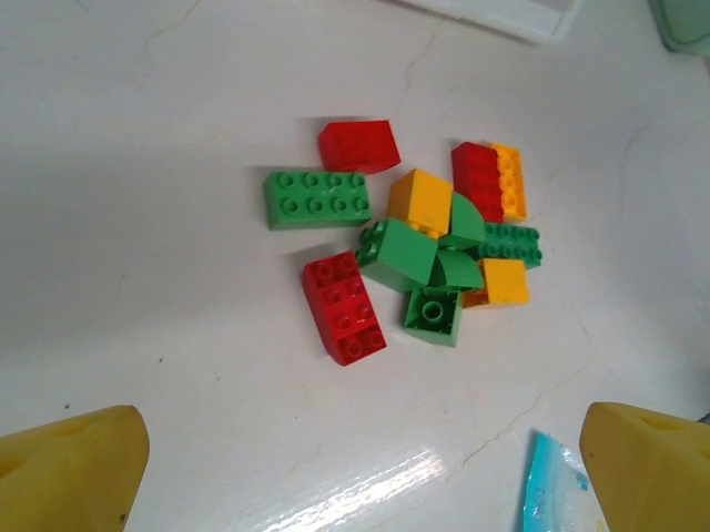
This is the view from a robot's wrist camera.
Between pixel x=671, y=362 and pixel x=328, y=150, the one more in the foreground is pixel x=328, y=150.
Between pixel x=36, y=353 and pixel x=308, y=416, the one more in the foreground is pixel x=36, y=353.
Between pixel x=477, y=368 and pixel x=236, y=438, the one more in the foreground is pixel x=236, y=438.
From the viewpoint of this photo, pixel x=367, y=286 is 29 centimetres away.
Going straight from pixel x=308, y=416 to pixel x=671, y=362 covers 38 centimetres.
